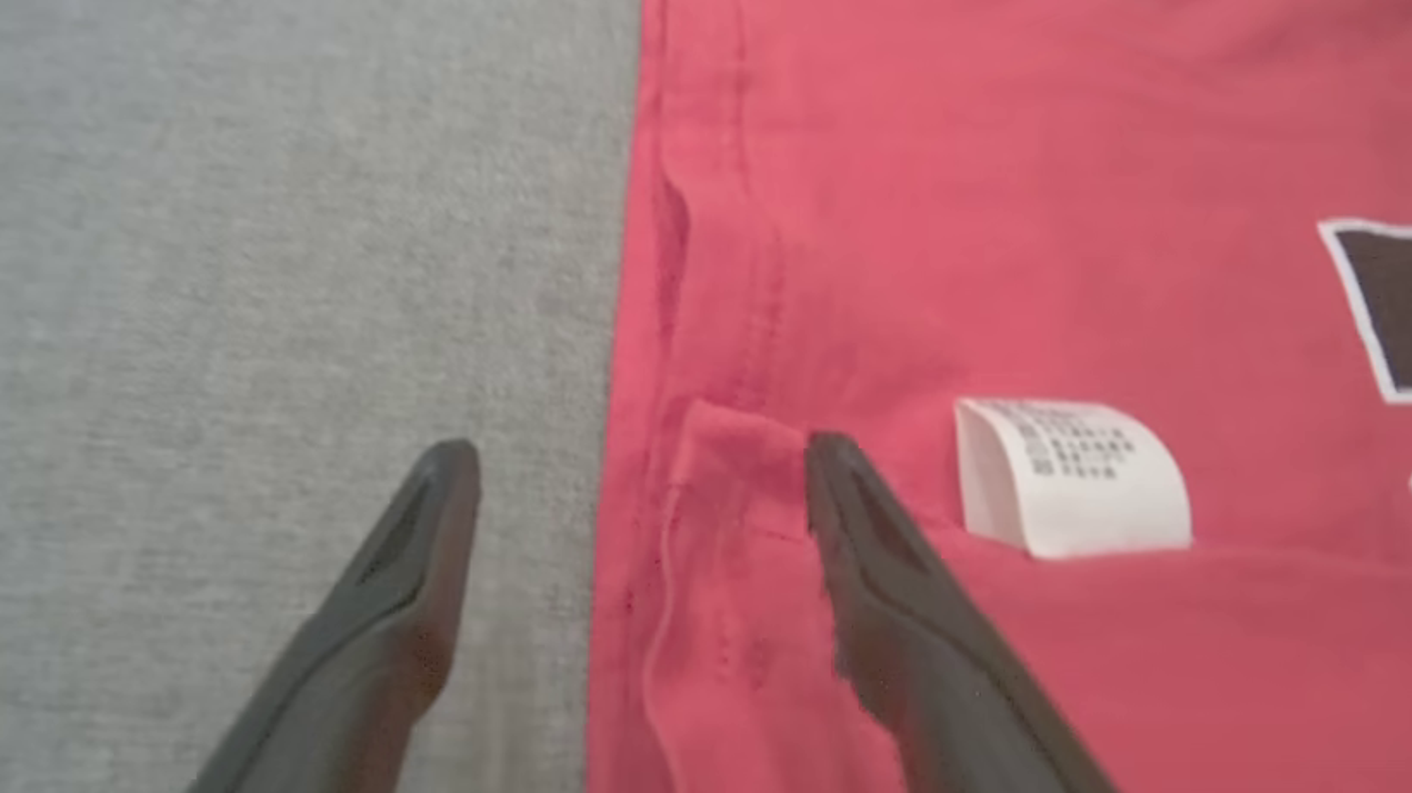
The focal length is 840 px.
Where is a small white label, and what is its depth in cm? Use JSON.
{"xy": [1071, 478], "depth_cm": 11.8}
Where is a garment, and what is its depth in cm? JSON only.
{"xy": [1316, 216], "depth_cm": 17.5}
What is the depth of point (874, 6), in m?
0.192
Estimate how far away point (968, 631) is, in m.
0.075
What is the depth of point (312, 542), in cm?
12.0
